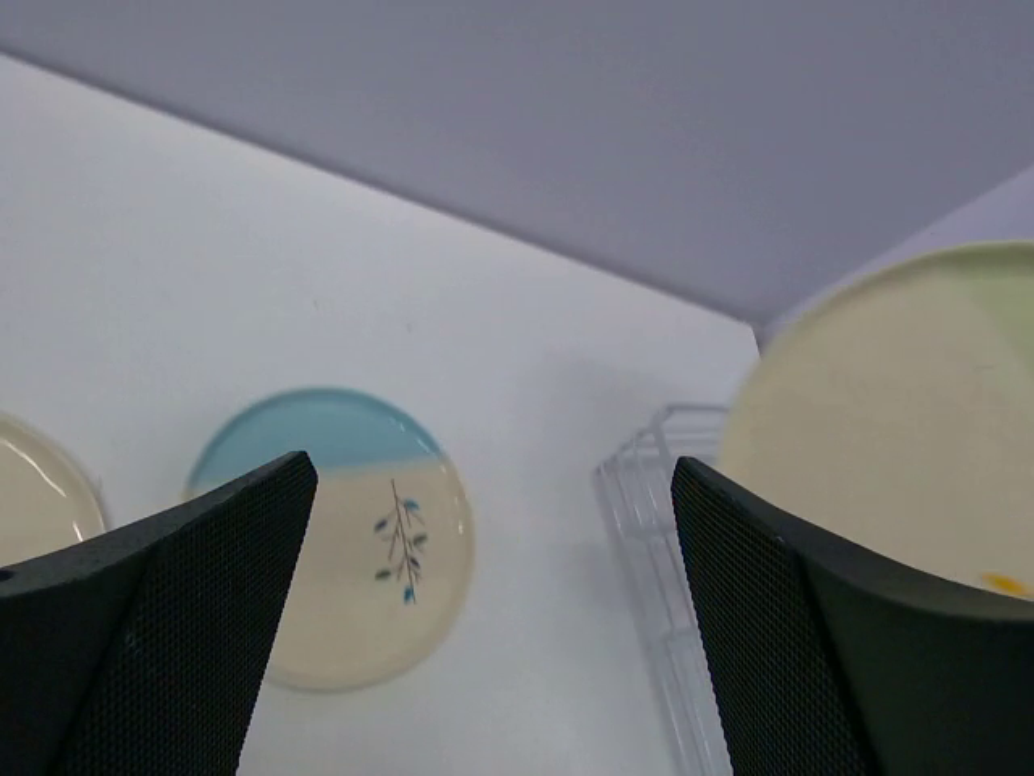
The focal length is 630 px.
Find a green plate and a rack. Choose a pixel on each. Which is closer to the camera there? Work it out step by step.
Green plate: pixel (889, 406), depth: about 26.7 cm
Rack: pixel (647, 503), depth: about 62.4 cm
Depths: 26.7 < 62.4
Closer: green plate
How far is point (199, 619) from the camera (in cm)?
9.7
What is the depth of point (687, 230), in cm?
69.9
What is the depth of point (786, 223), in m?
0.70
